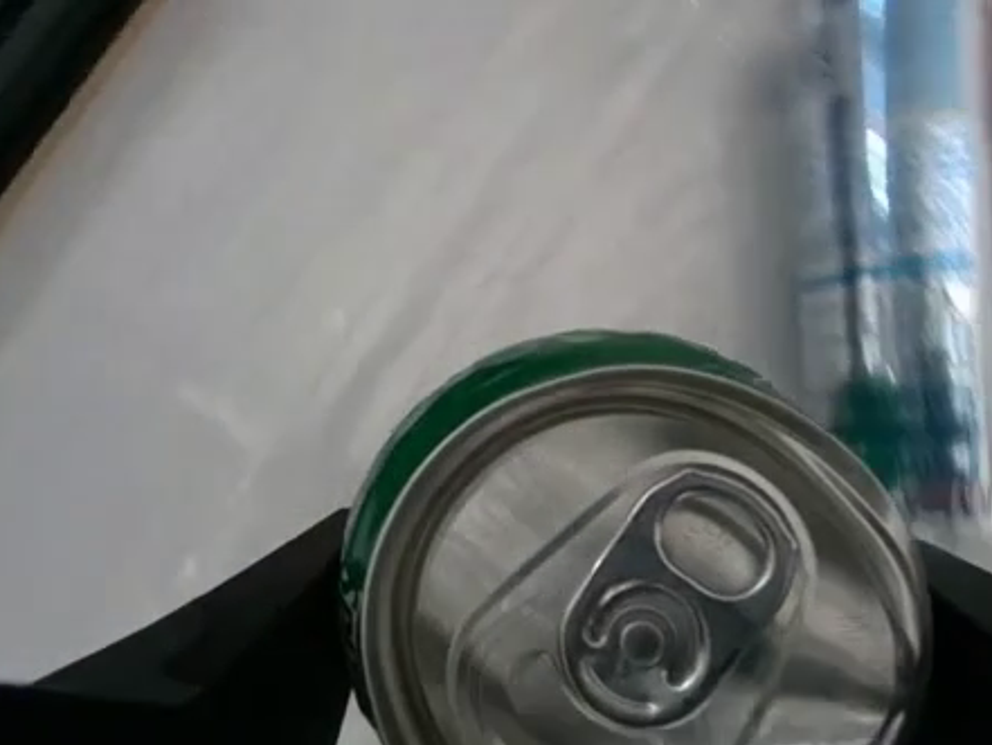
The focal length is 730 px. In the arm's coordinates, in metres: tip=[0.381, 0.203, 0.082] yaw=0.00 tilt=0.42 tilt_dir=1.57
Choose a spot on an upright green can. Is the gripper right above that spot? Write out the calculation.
Upright green can: at (637, 608)
Going straight down, the gripper lands at: (575, 538)
Error right in the image ≈ 0.003 m
Error up in the image ≈ -0.004 m
Image right, in the arm's axes = (cos(yaw), sin(yaw)) = (cos(0.00), sin(0.00)) = (1.000, 0.000)
Image up, in the arm's axes = (-sin(yaw), cos(yaw)) = (0.000, 1.000)
Move = error right × image right + error up × image up = 0.003 × (1.000, 0.000) + (-0.004) × (0.000, 1.000) = (0.003, -0.004) m
Target = tip + move = (0.381, 0.203) + (0.003, -0.004) = (0.384, 0.199) m
Distance to move = √(0.003² + (-0.004)²) = 0.005 m
Lined up (within 0.02 m)? 0.005 < 0.02, so yes
